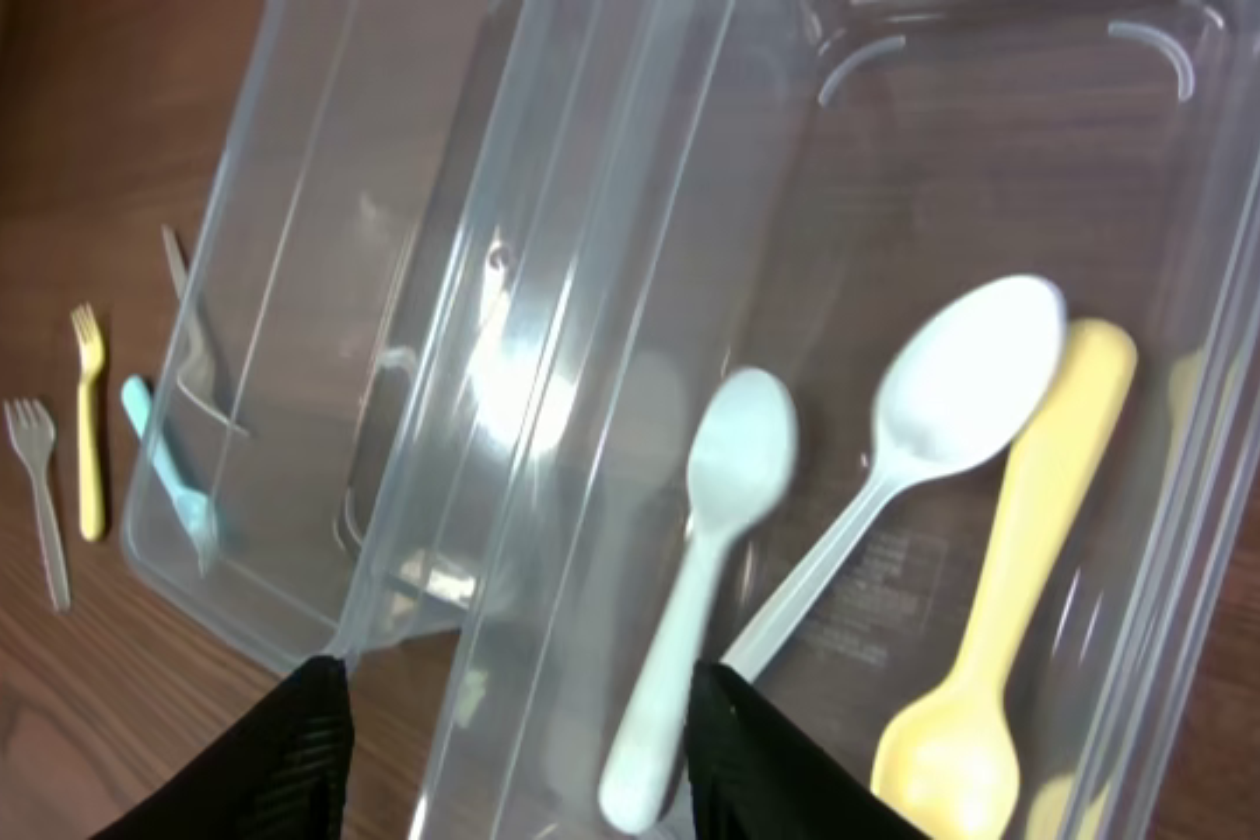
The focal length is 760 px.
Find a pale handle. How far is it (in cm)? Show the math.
Pixel: (1062, 442)
Endpoints: (960, 677), (1111, 325)
Span in the image = √((1111 - 960)² + (677 - 325)²) = 383 px
Actual span ≈ 10.1 cm
Distance from the camera = focal length × actual span / span in the image = 760 × 10.1 / 383 = 20.0 cm
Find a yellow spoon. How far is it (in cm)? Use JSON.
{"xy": [948, 757], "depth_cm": 19.9}
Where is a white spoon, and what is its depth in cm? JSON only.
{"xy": [740, 467], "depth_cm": 25.1}
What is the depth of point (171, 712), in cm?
40.2
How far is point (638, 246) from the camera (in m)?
0.293
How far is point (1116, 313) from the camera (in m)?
0.207
